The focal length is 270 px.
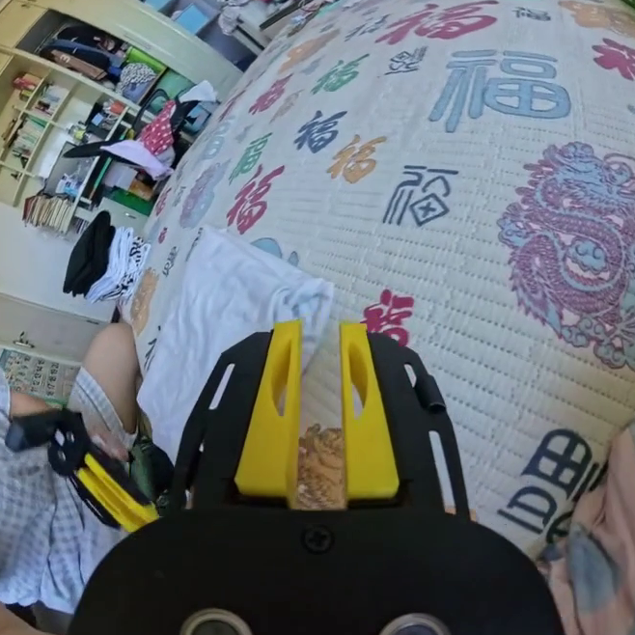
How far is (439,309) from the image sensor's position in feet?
0.525

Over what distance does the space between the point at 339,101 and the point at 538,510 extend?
441 mm

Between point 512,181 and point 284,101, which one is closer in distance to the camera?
point 512,181

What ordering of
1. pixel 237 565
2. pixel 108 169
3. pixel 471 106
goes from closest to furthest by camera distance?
pixel 237 565, pixel 471 106, pixel 108 169

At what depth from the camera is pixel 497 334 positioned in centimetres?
13.4

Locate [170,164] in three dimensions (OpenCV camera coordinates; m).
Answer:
(-0.712, -0.743, 1.087)

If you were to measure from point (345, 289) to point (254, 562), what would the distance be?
19.0 centimetres

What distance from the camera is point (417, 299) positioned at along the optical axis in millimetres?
171

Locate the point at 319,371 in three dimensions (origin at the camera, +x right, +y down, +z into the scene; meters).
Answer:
(0.002, 0.041, 0.207)

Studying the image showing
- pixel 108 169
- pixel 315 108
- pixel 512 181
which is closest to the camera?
pixel 512 181

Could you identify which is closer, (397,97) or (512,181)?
(512,181)

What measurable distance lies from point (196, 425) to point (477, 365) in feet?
0.471

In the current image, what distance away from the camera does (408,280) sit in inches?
6.99

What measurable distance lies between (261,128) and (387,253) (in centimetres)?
40.0

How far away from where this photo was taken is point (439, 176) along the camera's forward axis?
0.180 meters

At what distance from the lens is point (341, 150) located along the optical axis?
25.7cm

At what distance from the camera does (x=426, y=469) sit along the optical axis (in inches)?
2.32

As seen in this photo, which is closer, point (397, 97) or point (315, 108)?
point (397, 97)

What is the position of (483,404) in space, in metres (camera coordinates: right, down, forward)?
(0.093, 0.048, 0.129)

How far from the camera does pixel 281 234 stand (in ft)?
0.914

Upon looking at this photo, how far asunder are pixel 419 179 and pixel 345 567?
232 mm

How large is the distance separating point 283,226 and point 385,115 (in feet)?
0.532

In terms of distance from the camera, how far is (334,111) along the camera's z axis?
287mm
